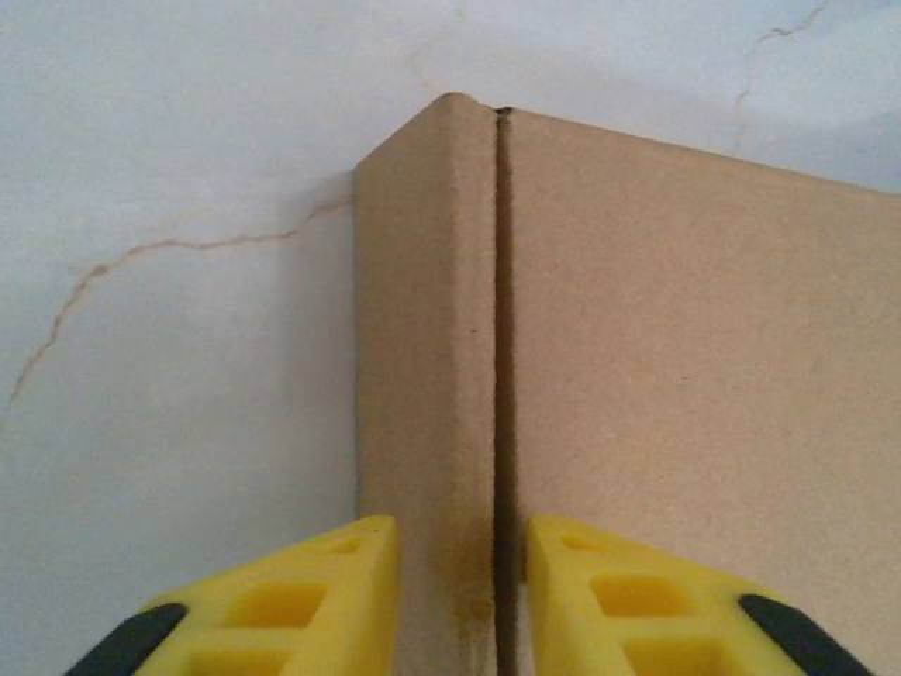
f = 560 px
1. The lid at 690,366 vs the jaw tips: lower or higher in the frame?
In the frame, the lid at 690,366 appears higher than the jaw tips.
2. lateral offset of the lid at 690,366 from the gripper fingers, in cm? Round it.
5 cm to the right or so.
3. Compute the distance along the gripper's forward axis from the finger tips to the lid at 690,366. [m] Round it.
Estimated 0.03 m.
